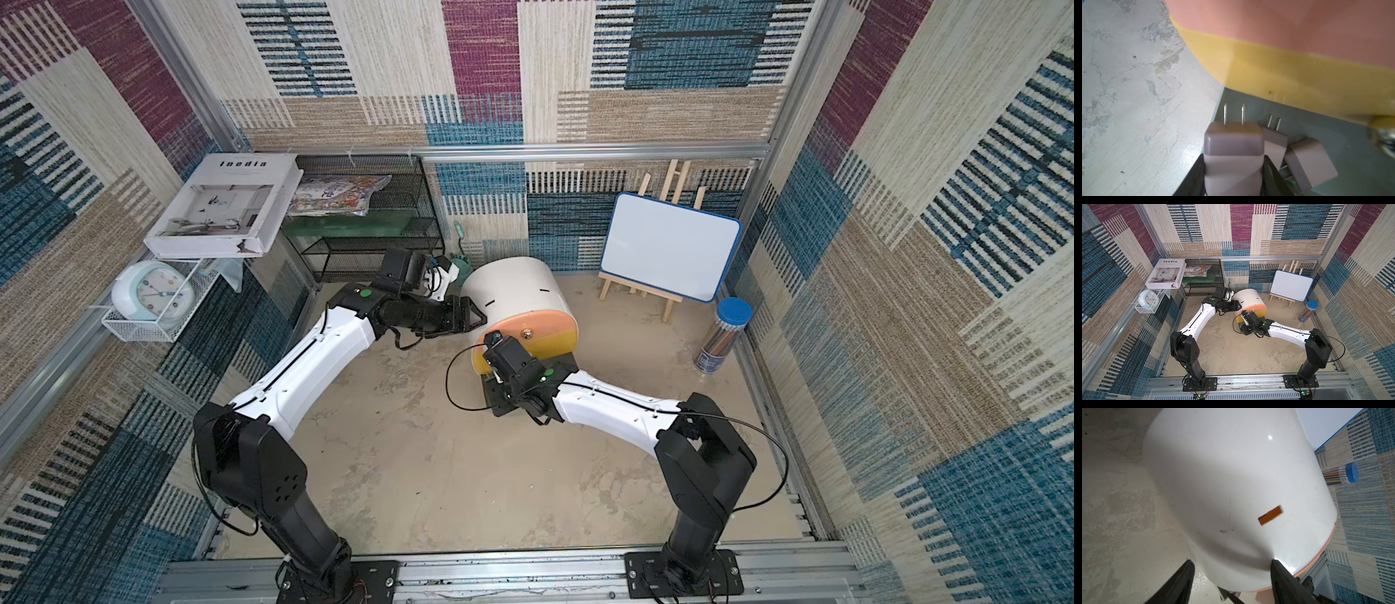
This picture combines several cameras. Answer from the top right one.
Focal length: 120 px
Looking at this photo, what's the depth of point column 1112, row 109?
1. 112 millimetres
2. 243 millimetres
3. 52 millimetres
2
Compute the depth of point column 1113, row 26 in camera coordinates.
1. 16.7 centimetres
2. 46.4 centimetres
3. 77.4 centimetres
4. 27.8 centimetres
4
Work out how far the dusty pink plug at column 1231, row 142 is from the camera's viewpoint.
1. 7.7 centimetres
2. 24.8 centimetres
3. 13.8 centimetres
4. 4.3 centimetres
1
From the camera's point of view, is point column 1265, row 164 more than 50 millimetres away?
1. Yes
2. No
1
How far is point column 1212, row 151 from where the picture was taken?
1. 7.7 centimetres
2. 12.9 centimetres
1
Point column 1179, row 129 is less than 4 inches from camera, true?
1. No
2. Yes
1
